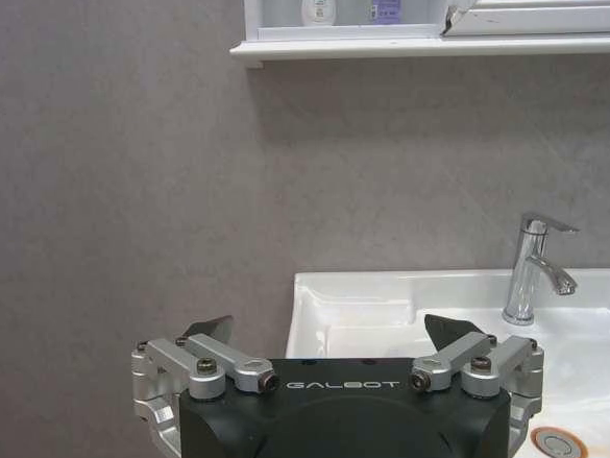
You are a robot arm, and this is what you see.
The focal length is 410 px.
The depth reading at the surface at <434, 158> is 28.3 inches.
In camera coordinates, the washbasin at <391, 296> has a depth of 29.4 inches.
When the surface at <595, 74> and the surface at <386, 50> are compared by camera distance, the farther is the surface at <595, 74>.
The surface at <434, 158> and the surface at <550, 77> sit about 9.0 inches from each other.
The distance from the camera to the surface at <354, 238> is 30.0 inches.
